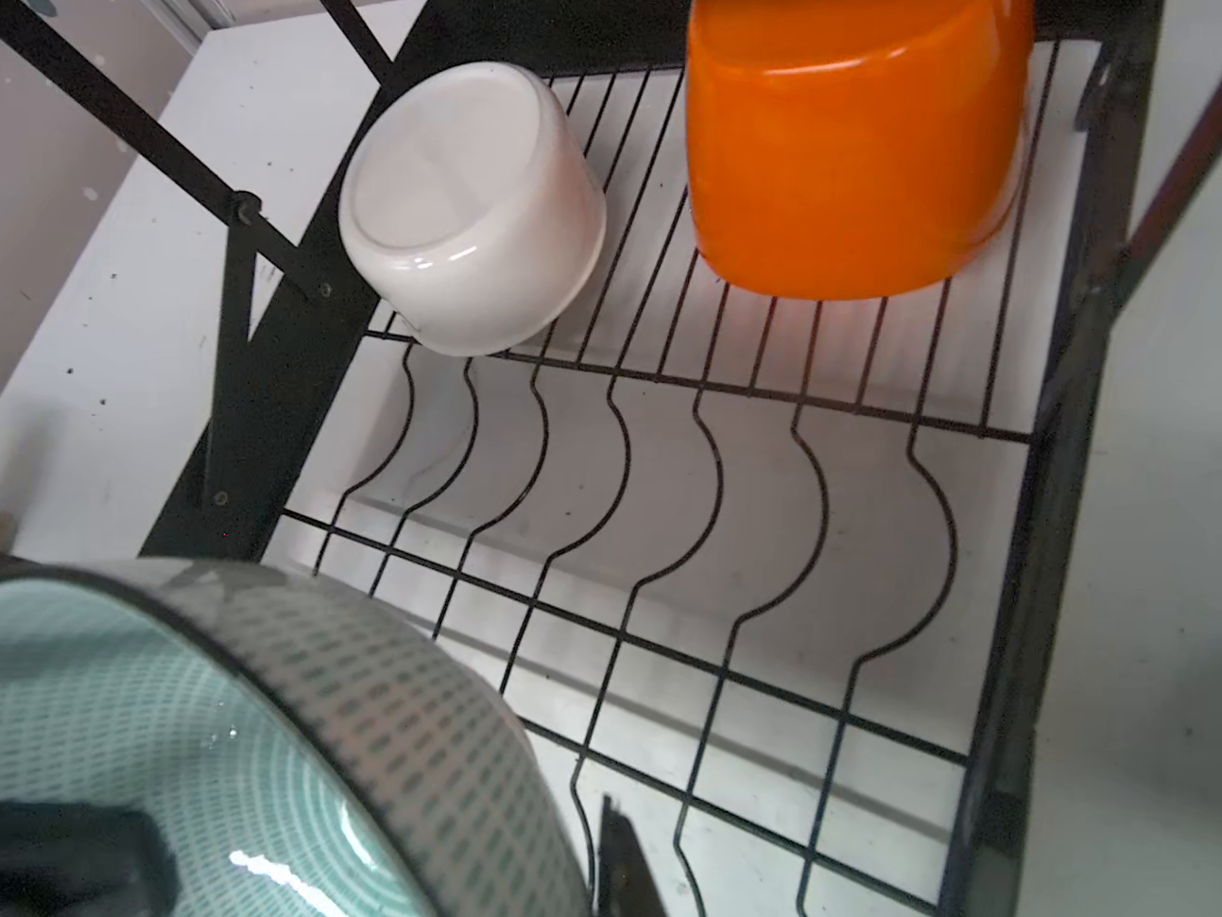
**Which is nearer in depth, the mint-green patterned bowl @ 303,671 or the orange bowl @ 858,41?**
mint-green patterned bowl

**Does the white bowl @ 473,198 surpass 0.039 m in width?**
Yes.

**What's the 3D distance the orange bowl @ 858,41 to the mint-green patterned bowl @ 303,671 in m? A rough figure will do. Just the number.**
0.19

